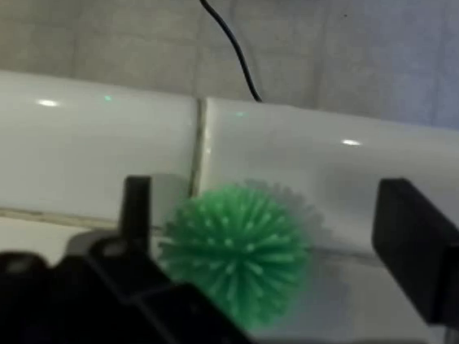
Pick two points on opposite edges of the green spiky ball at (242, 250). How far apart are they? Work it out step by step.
Actual size ≈ 3.7 cm
Edge pixels: (179, 205), (298, 290)
Apparent size = √((298 - 179)² + (290 - 205)²) = 146 px
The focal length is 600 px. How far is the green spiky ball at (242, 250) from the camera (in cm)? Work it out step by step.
Distance = focal length × actual size / apparent size = 600 × 3.7 / 146 = 15.2 cm
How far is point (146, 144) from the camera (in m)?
0.179
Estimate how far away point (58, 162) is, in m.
0.178
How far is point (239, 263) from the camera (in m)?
0.148
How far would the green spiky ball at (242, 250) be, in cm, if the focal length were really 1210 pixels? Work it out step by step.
Distance = focal length × actual size / apparent size = 1210 × 3.7 / 146 = 30.7 cm
